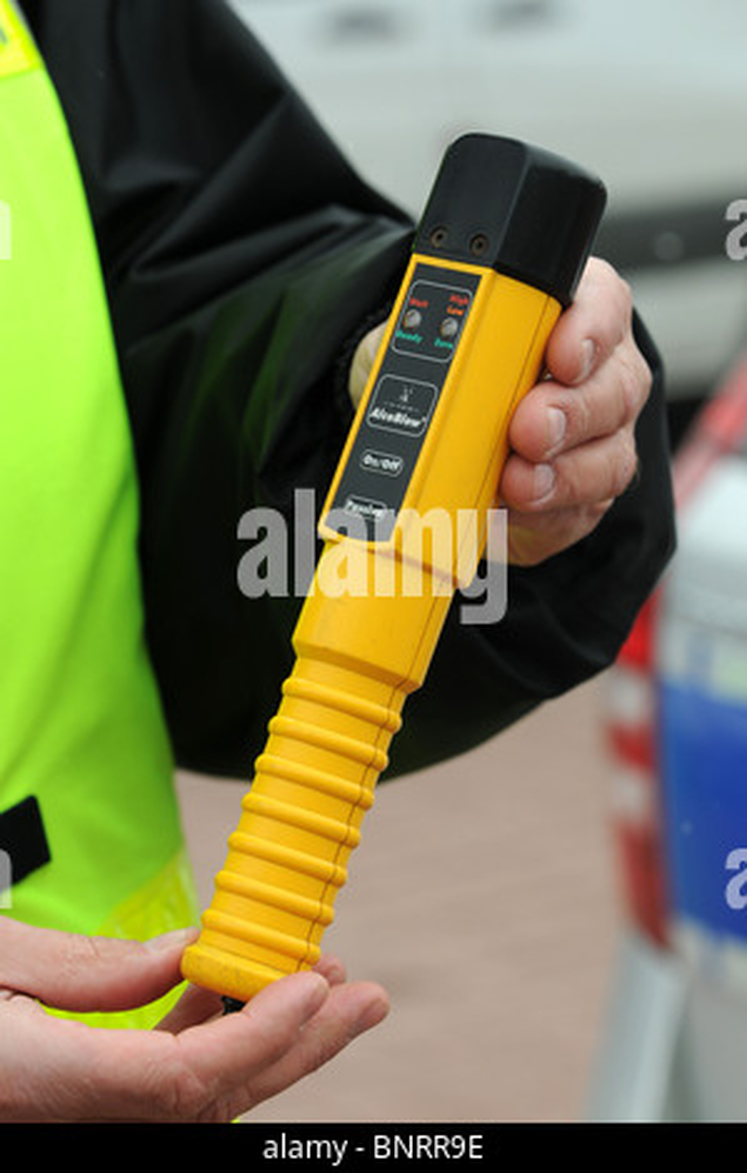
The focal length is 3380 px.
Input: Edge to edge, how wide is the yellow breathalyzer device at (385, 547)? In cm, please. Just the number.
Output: 4.5
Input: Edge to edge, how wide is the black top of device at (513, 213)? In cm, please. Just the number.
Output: 4.8
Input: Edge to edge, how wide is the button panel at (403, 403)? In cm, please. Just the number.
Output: 1.8
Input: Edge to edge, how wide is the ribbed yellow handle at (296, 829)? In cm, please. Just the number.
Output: 3.2
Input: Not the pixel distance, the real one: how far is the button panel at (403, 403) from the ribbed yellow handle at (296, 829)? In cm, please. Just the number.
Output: 12.5
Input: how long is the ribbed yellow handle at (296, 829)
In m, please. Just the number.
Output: 0.099
